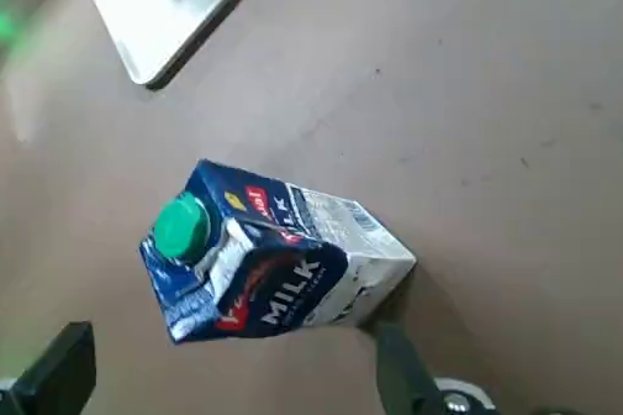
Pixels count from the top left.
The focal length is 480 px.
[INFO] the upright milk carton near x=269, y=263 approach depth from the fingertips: 7.5 cm
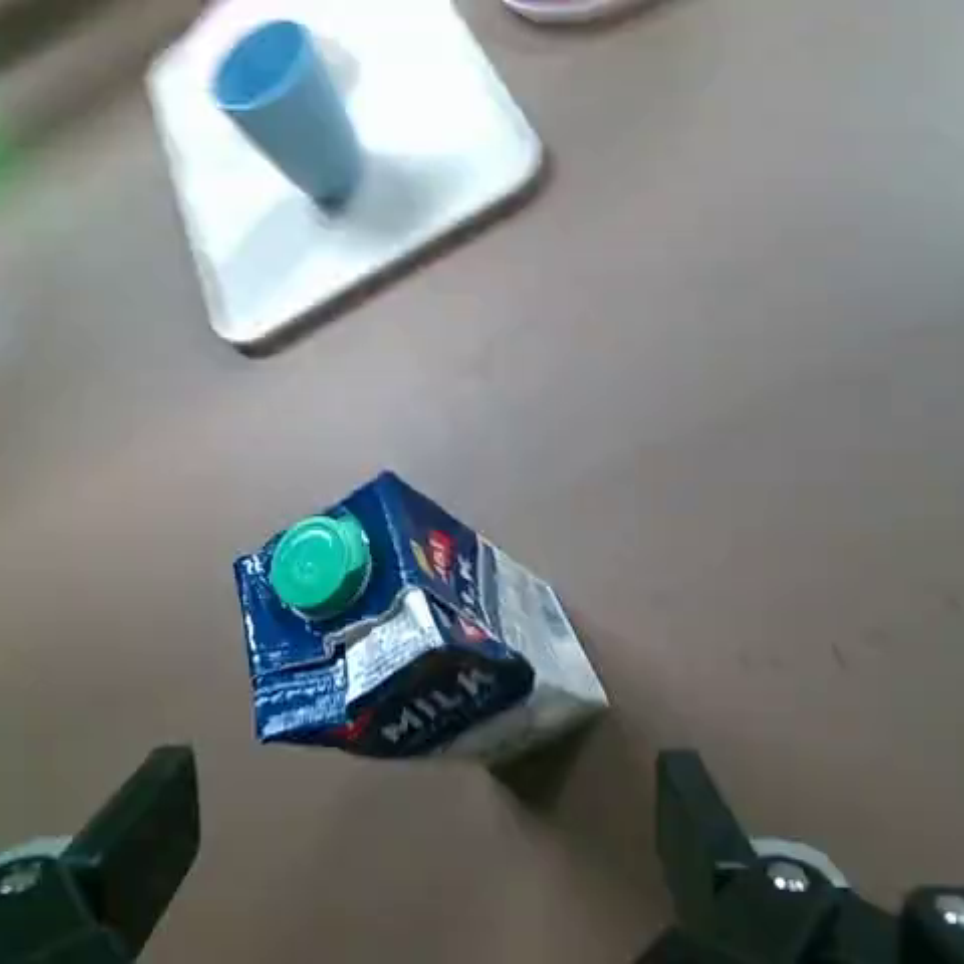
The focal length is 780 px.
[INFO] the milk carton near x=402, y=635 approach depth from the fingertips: 7.4 cm
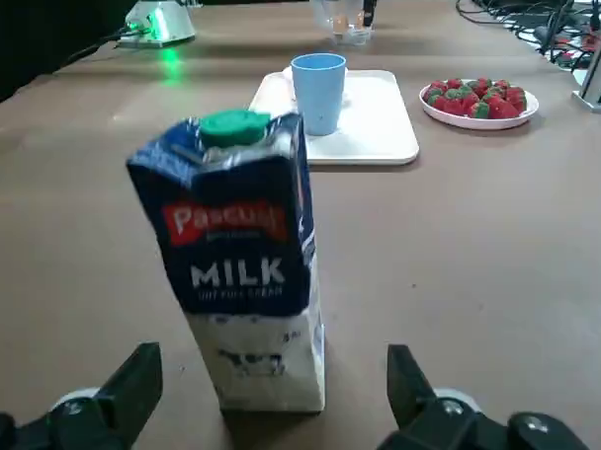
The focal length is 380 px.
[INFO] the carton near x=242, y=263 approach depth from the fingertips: 2.2 cm
